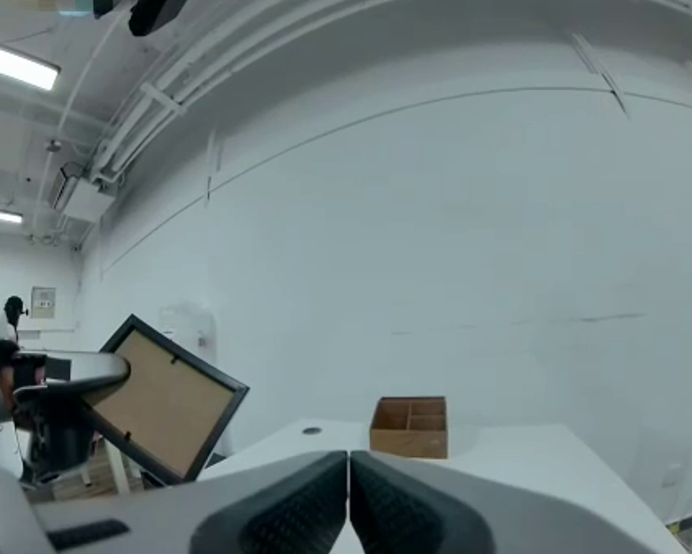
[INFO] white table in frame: yes
